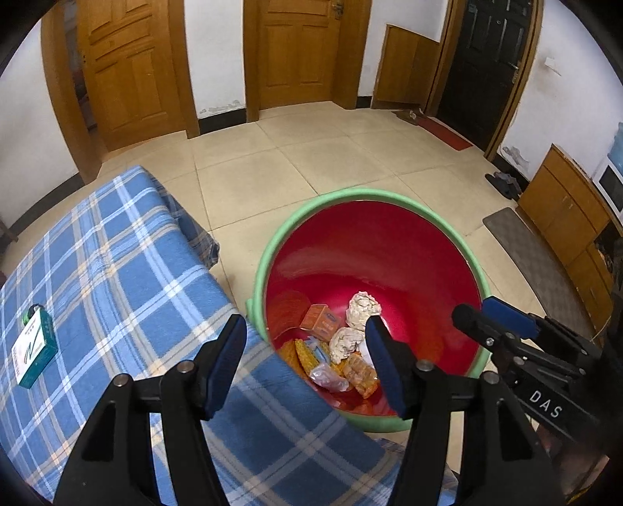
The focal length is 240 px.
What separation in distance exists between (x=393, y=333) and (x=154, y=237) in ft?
1.29

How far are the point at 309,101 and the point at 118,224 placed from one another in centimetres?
213.1

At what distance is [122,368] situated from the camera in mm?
125

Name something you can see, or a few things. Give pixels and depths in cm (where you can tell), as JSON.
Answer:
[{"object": "green-and-white box", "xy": [32, 352]}, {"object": "orange box", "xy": [321, 321], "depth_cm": 38.5}, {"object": "blue plaid cloth", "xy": [116, 273], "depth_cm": 17.2}, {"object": "wooden cabinet", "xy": [565, 210]}, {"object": "grey mat", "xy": [526, 249]}]

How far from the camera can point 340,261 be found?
0.35 metres

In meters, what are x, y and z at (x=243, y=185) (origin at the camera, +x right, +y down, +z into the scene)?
(-0.317, -0.348, 1.097)

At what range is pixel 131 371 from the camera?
126 millimetres

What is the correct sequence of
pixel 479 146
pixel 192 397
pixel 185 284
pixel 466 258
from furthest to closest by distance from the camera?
pixel 479 146 > pixel 466 258 > pixel 185 284 > pixel 192 397

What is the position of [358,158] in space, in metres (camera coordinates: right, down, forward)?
(0.287, -0.580, 1.301)

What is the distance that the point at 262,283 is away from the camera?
0.22m

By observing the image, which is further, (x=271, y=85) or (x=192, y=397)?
(x=271, y=85)

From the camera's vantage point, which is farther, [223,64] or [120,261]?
[223,64]

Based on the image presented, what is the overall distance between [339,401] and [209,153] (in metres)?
1.44

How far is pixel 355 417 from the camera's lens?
14.6 cm

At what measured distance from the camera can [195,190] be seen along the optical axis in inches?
42.10

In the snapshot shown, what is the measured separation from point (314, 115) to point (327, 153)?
63.0 centimetres

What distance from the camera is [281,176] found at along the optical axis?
1152 millimetres

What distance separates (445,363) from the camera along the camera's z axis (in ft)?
0.76
